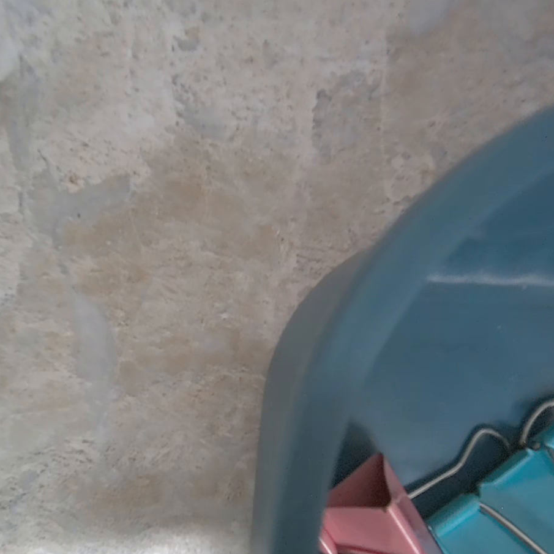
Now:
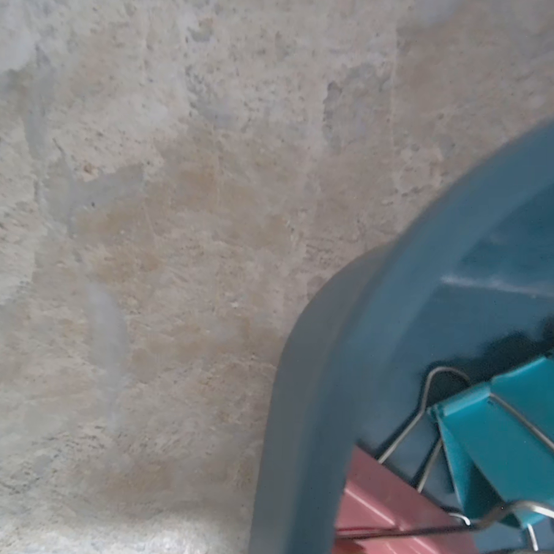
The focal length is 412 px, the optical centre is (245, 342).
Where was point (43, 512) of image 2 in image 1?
[29, 528]
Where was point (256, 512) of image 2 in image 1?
[247, 527]
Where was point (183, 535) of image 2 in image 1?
[174, 550]
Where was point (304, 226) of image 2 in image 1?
[294, 235]
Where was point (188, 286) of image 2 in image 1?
[177, 297]
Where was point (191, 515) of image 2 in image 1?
[181, 530]
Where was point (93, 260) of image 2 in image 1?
[79, 272]
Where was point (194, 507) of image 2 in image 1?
[184, 522]
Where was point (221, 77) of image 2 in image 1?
[209, 86]
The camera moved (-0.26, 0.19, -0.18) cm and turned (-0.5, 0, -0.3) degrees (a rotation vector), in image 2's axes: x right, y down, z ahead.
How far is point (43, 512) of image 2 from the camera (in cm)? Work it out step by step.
In image 1: (29, 528)
Lens distortion: small, but non-square pixels can throw off triangulation
Estimated depth ≈ 10.6 cm
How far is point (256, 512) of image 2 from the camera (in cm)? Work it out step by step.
In image 1: (247, 527)
Lens distortion: small, but non-square pixels can throw off triangulation
Estimated depth ≈ 11.0 cm
